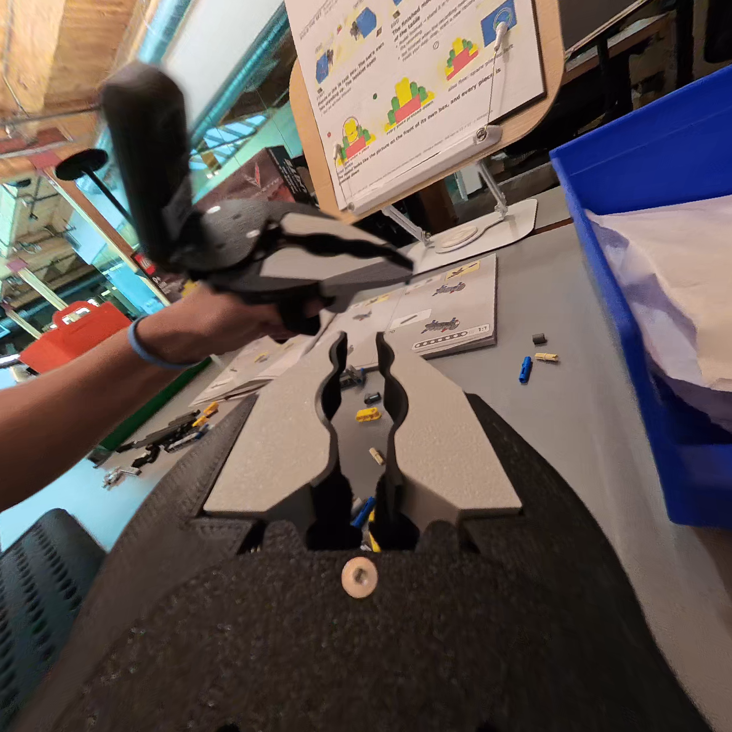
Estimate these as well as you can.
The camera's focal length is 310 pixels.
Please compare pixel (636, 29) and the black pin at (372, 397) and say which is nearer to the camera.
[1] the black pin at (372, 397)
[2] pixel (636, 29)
[1] the black pin at (372, 397)
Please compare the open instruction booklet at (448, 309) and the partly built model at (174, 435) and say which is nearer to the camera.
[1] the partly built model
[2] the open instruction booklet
[2] the open instruction booklet
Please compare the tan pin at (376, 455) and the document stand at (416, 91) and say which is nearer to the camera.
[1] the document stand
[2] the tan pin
[2] the tan pin
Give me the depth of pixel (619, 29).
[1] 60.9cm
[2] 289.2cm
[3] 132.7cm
[3] 132.7cm
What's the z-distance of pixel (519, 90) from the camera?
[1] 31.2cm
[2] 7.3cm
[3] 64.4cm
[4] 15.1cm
[1] 31.2cm
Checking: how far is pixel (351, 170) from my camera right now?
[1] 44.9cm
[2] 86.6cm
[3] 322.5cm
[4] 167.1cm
[1] 44.9cm
